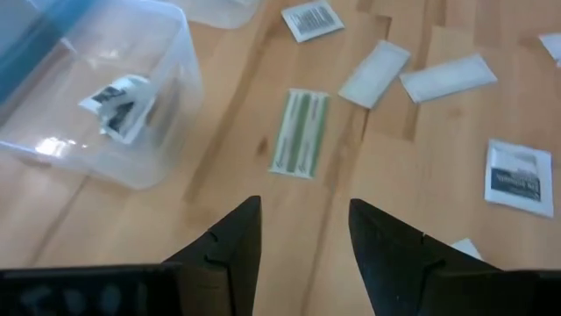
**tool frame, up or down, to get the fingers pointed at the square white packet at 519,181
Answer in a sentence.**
Move the gripper down.

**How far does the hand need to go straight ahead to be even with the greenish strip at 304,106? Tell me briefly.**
175 millimetres in the pointing direction.

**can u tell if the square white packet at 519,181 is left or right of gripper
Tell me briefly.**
Right, no doubt.

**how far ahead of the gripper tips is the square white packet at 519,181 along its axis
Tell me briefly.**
Around 114 millimetres forward.

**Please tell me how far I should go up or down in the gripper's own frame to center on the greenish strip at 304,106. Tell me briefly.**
11 millimetres up.

